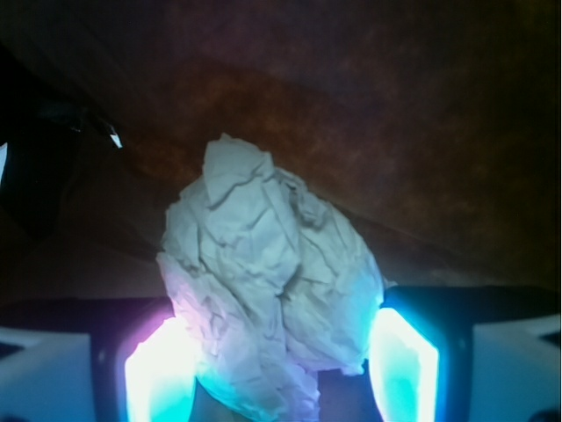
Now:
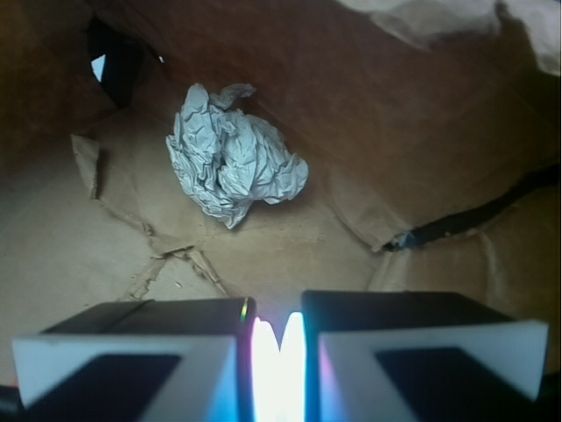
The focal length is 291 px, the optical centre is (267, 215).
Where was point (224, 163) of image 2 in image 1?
moved
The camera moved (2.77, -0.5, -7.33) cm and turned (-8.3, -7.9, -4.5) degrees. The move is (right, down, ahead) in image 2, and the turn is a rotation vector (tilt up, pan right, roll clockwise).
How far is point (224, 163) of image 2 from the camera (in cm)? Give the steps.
Same point in image 1: it moved, so can't triangulate
Depth by eye ≈ 10.8 cm
